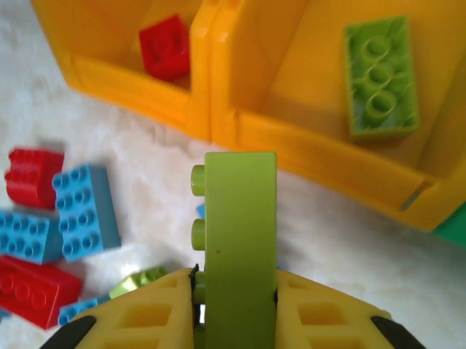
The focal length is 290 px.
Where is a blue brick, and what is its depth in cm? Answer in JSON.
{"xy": [88, 228], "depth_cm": 19.6}
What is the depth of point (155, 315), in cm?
6.8
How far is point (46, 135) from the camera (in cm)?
24.3
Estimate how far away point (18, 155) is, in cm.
22.1
